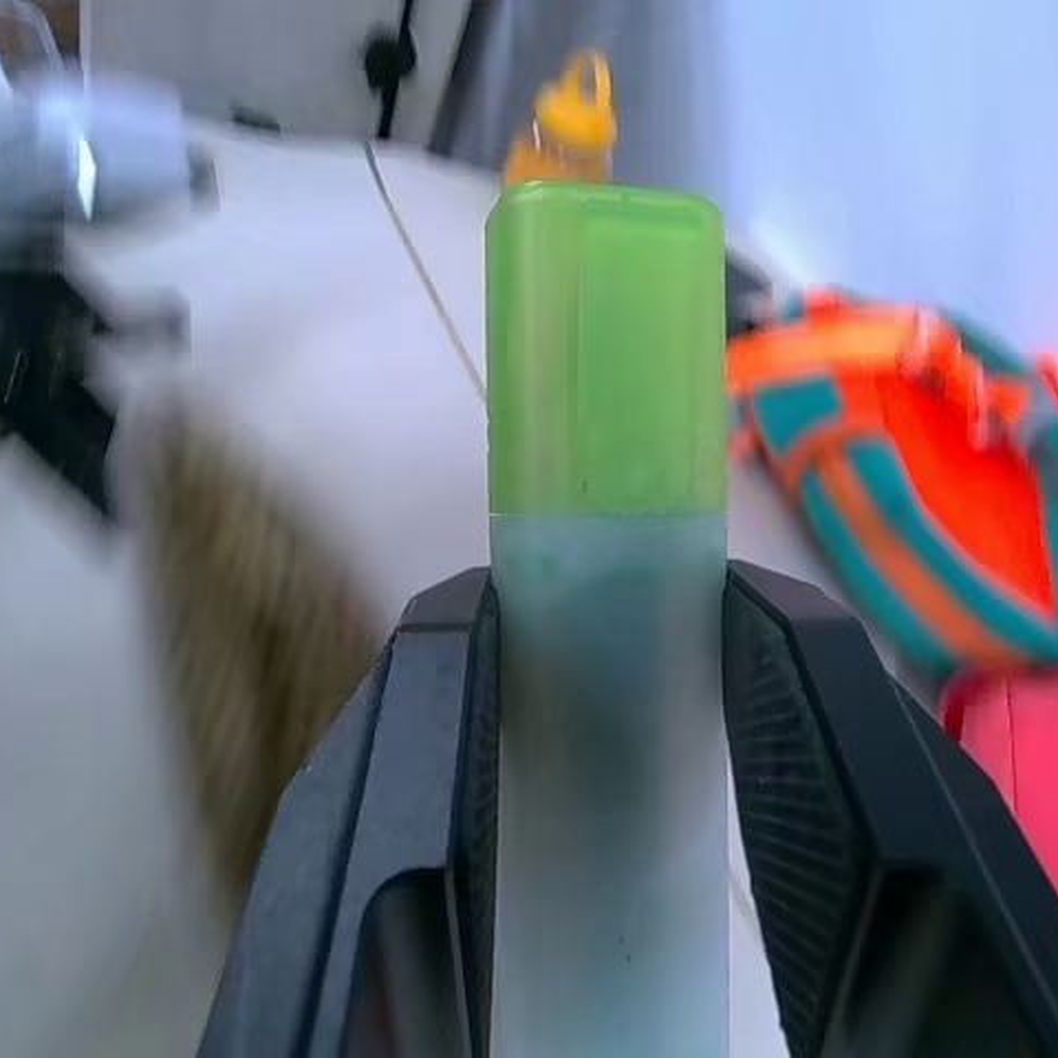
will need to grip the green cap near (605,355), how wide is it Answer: Approximately 0.025 meters.
